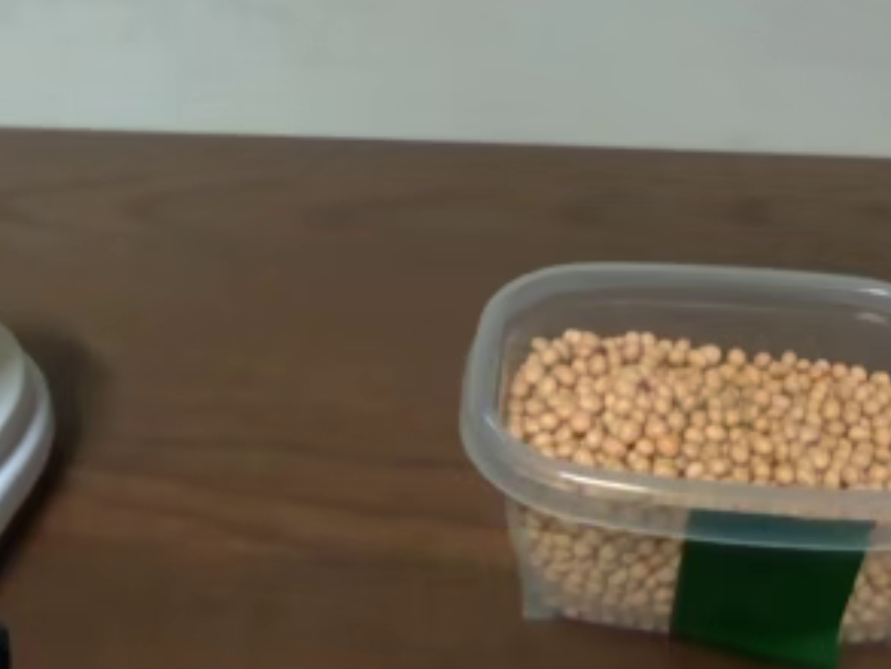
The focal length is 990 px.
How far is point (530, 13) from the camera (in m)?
0.57
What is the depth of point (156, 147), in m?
0.64
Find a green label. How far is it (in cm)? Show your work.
Position in the image: (761, 591)
Endpoints: (683, 563), (849, 598)
Size in the image = √((849 - 683)² + (598 - 563)²) = 170 px
True size ≈ 4.6 cm
Depth = focal length · true size / size in the image = 990 · 4.6 / 170 = 26.8 cm
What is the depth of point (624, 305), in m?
0.34
